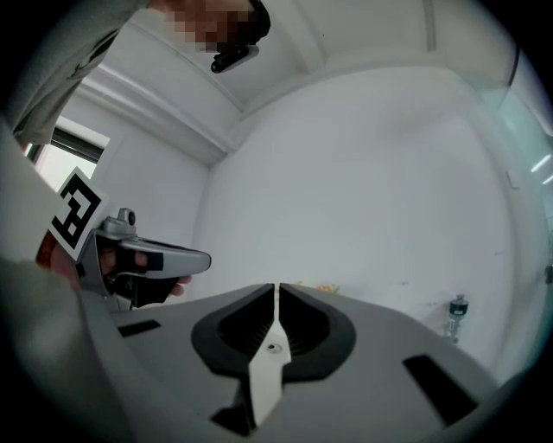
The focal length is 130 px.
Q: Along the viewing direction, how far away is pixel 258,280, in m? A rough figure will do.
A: About 0.64m
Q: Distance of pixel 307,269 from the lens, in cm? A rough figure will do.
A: About 52cm
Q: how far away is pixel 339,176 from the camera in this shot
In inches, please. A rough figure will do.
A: About 21in
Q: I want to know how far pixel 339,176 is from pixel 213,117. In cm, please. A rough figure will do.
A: About 164cm
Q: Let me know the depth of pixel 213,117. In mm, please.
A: About 1246mm
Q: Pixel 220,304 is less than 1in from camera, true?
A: No
